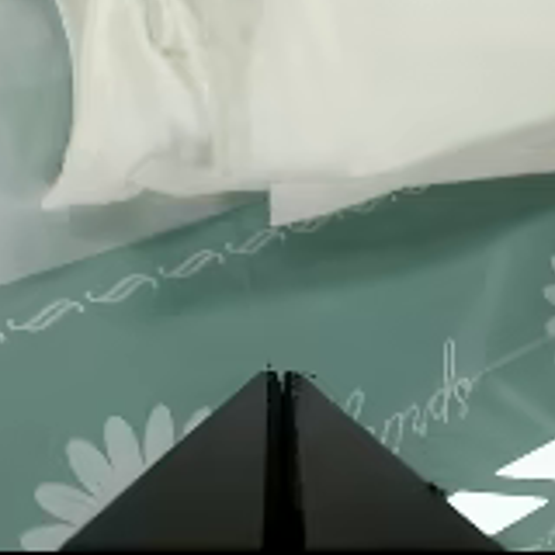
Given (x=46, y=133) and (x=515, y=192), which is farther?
(x=515, y=192)

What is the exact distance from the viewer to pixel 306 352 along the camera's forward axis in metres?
0.41

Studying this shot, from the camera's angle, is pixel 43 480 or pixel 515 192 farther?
pixel 515 192

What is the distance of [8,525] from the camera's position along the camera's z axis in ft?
1.11

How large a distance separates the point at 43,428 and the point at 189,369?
68 mm

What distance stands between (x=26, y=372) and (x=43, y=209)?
0.07 m

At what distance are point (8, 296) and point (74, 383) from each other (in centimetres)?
4.5

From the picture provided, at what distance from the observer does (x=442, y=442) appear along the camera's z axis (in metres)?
0.44

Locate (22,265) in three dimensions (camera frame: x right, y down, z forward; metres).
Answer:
(-0.105, -0.005, 0.345)

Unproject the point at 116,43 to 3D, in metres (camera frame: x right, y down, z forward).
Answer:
(-0.070, -0.102, 0.364)

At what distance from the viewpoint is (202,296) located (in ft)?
1.25

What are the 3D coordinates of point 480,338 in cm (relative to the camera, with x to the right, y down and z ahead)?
(11.1, 3.3, 45.6)

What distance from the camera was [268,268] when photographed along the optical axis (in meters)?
0.40

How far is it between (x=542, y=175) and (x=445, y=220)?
7.8 centimetres

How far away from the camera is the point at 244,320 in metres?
0.39

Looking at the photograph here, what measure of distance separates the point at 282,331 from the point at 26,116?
151 mm

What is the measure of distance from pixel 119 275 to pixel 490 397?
0.720 ft

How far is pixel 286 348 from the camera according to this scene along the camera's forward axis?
15.74 inches

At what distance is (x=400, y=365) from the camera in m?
0.43

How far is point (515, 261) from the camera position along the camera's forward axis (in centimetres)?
47.0

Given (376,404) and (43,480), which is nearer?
(43,480)
